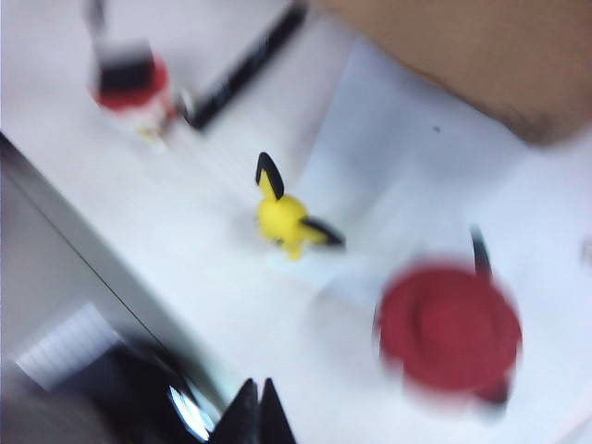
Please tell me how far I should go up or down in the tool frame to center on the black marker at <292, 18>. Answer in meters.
Up 0.043 m.
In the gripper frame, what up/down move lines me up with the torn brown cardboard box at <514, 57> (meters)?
Up 0.047 m.
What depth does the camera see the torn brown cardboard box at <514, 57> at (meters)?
0.180 m.
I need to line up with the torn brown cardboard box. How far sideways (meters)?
Right 0.097 m.
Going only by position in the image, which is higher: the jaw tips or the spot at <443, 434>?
The jaw tips.
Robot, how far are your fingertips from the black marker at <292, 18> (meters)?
0.308 m.
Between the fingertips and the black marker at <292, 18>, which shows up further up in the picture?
The black marker at <292, 18>.
